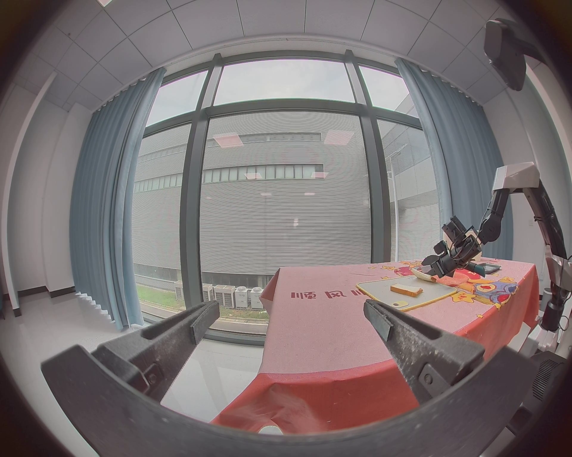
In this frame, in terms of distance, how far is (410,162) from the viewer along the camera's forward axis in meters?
1.124

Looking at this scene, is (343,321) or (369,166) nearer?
(343,321)

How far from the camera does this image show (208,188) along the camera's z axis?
3.824 ft

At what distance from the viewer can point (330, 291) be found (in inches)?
16.08

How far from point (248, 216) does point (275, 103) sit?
995 millimetres

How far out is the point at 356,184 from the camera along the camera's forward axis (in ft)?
3.767

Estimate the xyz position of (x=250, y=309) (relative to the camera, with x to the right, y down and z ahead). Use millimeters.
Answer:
(-272, 663, 1155)

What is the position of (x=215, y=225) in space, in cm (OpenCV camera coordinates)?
(-54.6, -1.9, 116.6)

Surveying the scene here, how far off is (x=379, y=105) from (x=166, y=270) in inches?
97.62

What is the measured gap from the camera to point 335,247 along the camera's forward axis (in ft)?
3.769

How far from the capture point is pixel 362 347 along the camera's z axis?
175mm

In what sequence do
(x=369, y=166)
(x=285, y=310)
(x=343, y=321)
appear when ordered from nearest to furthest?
(x=343, y=321) → (x=285, y=310) → (x=369, y=166)

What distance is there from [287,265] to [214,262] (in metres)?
0.579

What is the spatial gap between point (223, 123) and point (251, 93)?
0.399 m

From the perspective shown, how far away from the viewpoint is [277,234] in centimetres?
115.8

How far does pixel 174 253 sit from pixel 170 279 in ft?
0.782

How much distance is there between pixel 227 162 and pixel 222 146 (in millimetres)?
160

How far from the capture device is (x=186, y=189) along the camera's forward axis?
1010 millimetres

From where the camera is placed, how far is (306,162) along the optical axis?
1.152m

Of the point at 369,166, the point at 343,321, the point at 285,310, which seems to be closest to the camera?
the point at 343,321

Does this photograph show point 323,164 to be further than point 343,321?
Yes

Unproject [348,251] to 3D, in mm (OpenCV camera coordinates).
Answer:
(489, 184, 1146)
